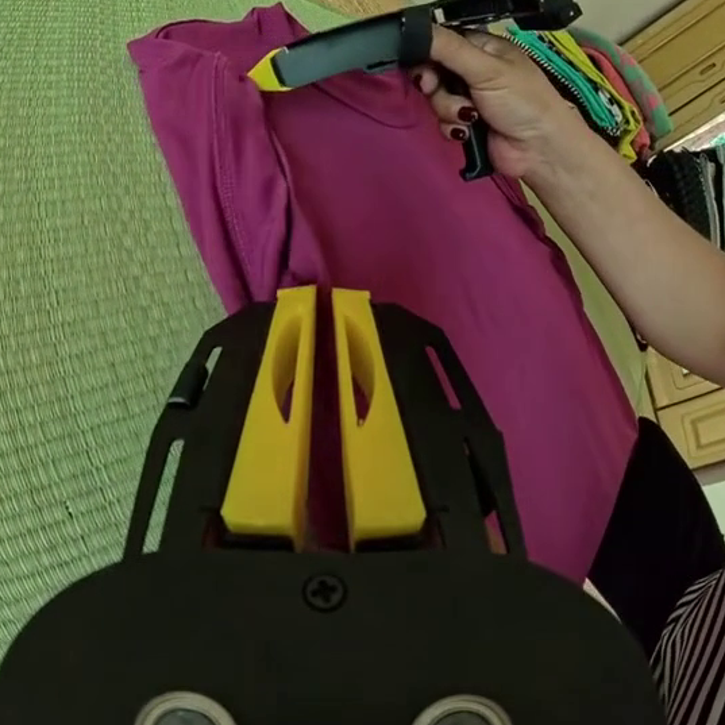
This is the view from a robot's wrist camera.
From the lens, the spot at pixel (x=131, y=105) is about 0.222 m away.
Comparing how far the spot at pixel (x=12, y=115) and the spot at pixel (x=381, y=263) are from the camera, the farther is the spot at pixel (x=381, y=263).
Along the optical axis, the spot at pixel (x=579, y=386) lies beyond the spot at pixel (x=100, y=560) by 0.443 m.
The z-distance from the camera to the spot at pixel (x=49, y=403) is 0.160 m.
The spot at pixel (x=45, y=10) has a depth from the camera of 0.165 m.
